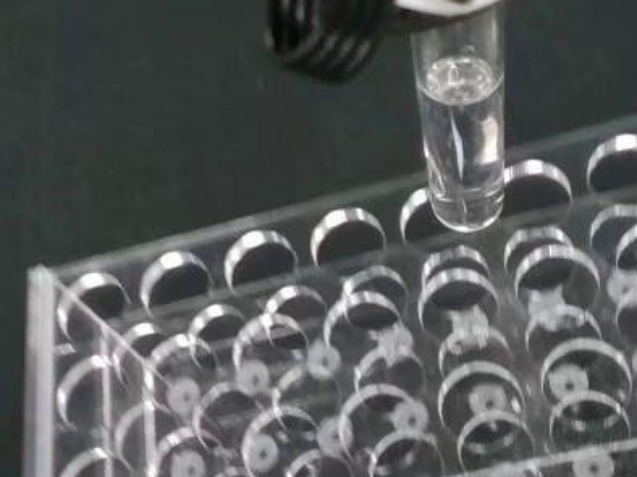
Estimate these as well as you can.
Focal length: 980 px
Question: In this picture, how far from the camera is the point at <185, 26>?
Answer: around 407 millimetres

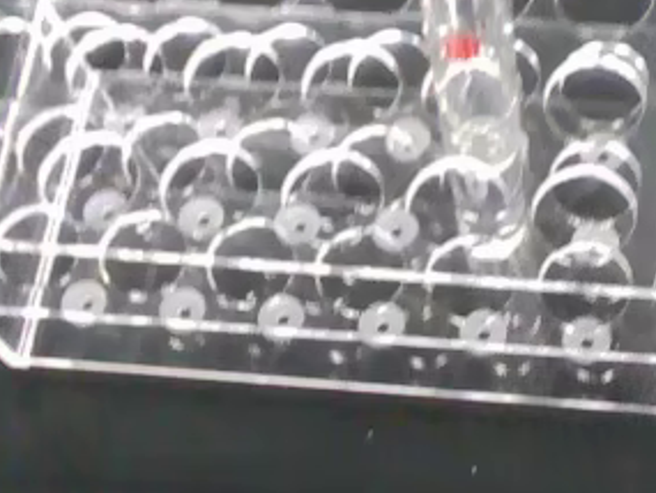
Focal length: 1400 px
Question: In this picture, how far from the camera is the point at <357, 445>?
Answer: around 320 millimetres

